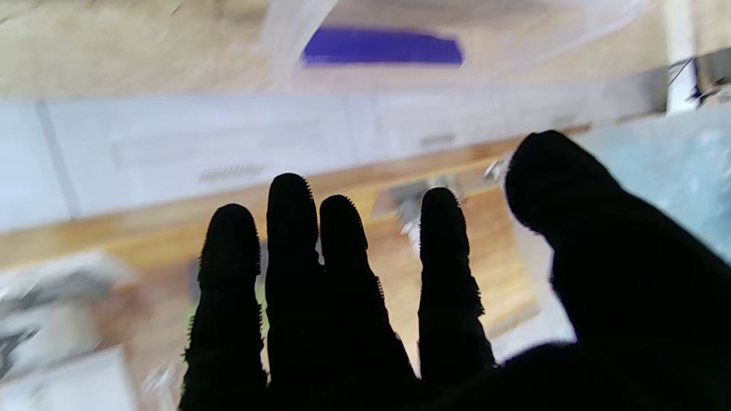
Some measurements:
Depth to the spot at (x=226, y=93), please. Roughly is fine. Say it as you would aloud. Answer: three hundred ninety millimetres
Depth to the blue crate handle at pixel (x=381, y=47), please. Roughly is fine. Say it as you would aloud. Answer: three hundred three millimetres
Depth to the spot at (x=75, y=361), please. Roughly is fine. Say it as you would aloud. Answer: three hundred forty-five millimetres
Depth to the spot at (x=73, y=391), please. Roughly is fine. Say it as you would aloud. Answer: three hundred forty-one millimetres
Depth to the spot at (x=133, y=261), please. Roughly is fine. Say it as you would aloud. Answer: three hundred seventy-seven millimetres
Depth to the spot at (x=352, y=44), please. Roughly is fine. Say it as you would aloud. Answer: two hundred ninety-one millimetres
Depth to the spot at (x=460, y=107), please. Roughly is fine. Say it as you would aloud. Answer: five hundred eighty-seven millimetres
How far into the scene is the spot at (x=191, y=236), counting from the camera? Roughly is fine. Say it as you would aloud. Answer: four hundred three millimetres
